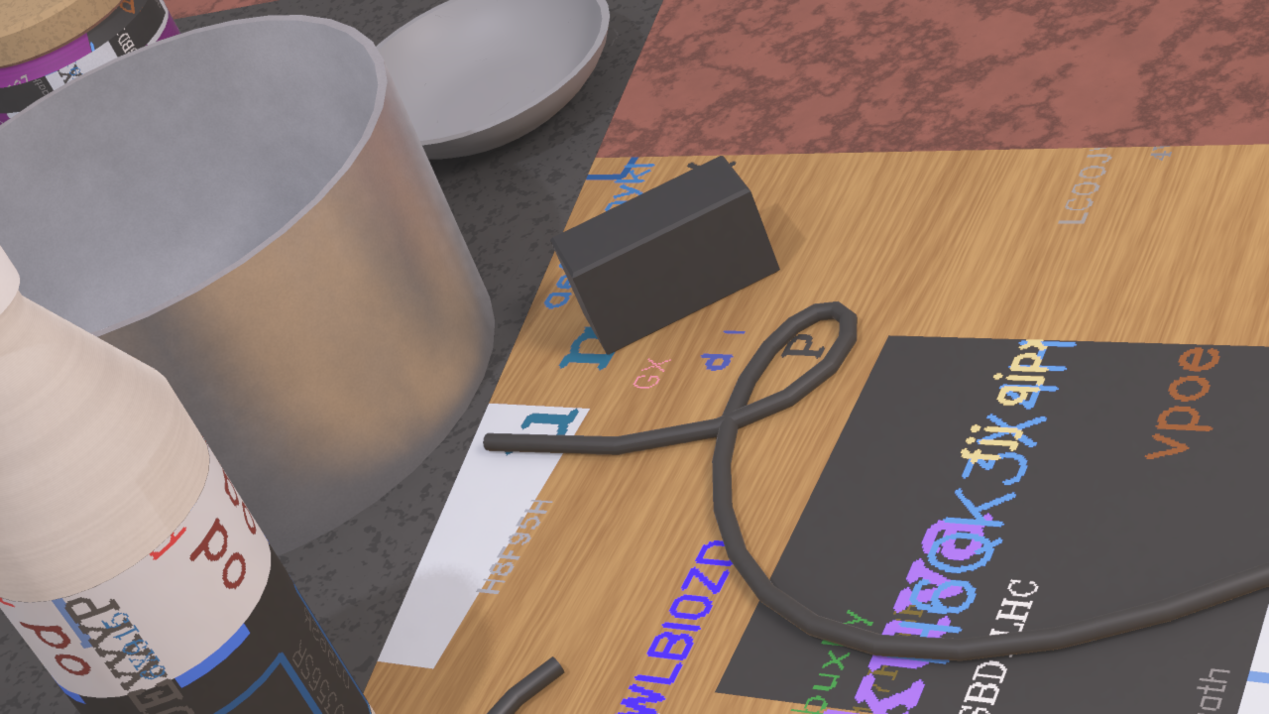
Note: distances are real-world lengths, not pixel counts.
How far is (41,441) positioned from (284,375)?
15.3 centimetres

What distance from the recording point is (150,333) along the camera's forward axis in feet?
1.878

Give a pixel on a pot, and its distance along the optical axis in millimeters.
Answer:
(304, 314), 592 millimeters

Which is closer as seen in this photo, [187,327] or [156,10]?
[187,327]

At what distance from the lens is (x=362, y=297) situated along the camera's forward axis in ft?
1.986

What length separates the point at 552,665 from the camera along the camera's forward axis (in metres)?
0.545

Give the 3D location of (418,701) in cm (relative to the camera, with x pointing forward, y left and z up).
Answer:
(55.9, 5.8, -9.2)

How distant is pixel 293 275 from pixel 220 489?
116 mm

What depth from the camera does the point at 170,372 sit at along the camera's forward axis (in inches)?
22.88

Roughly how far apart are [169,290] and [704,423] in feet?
0.799

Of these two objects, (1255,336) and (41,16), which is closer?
(1255,336)

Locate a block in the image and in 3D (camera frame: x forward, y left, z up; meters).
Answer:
(666, 254), at (0.635, -0.010, 0.031)

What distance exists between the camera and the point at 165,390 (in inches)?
18.60

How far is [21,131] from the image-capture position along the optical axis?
2.292 ft

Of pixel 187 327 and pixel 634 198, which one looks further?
pixel 634 198

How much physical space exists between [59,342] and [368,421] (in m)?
0.174

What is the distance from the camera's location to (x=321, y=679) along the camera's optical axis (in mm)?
512

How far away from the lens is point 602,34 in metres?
0.757

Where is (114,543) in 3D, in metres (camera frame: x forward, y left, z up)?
(0.456, 0.114, -0.041)
